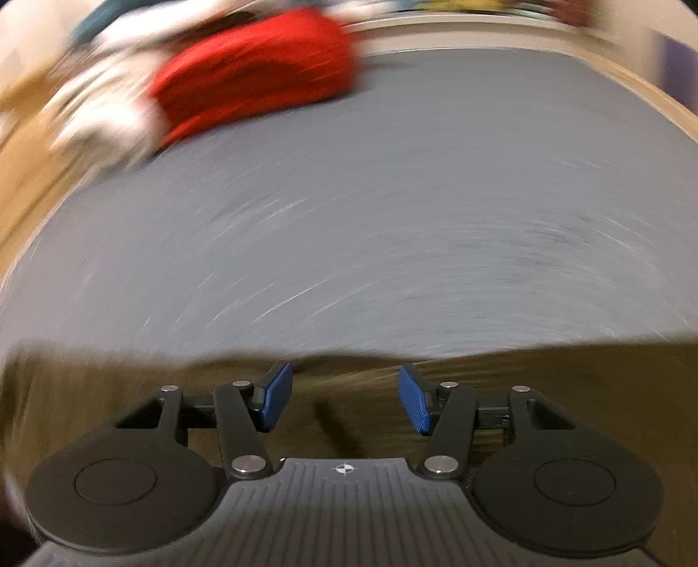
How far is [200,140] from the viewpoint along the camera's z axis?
30.80 inches

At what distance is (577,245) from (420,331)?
8.14 inches

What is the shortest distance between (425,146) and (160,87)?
2.469 feet

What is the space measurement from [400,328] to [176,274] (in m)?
0.297

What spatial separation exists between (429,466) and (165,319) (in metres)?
0.360

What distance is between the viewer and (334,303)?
0.302 meters

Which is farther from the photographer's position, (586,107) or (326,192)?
(586,107)

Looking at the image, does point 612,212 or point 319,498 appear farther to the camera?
point 612,212

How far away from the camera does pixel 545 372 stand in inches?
8.23

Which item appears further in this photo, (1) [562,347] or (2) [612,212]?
(2) [612,212]

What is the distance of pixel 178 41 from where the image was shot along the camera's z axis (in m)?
0.656

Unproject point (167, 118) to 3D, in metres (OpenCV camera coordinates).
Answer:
(-0.543, -0.531, 0.775)

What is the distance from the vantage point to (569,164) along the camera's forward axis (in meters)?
0.388

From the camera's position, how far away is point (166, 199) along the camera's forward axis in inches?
22.08

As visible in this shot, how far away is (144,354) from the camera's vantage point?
307mm

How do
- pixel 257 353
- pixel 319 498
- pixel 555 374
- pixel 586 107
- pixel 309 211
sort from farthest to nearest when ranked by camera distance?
pixel 586 107, pixel 309 211, pixel 257 353, pixel 555 374, pixel 319 498

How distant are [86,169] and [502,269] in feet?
4.827

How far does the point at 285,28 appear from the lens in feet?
1.970

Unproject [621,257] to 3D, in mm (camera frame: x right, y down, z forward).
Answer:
(299, -40, 262)

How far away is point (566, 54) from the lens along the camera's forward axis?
30.58 inches

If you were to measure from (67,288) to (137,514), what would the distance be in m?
0.640

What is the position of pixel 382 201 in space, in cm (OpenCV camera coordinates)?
(4.3, -11.5, 39.3)

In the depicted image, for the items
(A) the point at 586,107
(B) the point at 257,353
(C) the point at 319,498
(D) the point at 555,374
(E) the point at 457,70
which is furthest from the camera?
(E) the point at 457,70
